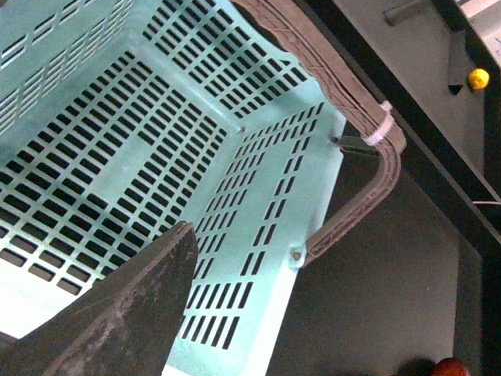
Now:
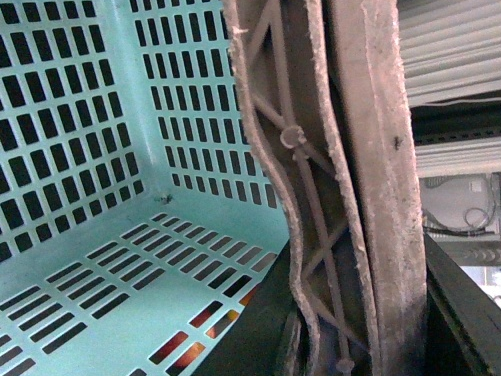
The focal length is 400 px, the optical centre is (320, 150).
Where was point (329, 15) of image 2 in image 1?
moved
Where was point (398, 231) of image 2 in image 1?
moved
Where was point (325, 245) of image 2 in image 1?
moved
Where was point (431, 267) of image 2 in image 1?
on the gripper
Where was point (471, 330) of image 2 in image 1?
on the gripper
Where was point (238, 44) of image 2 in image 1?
moved
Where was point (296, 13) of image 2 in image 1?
moved
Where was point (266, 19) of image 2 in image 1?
moved
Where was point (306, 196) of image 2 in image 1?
moved
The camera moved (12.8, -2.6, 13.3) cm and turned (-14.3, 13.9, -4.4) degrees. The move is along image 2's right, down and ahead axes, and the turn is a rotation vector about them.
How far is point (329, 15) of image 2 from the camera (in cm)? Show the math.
In image 1: it moved, so can't triangulate
Depth: about 7.2 cm
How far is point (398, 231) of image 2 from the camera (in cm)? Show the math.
In image 1: it moved, so can't triangulate
Depth: about 7.3 cm
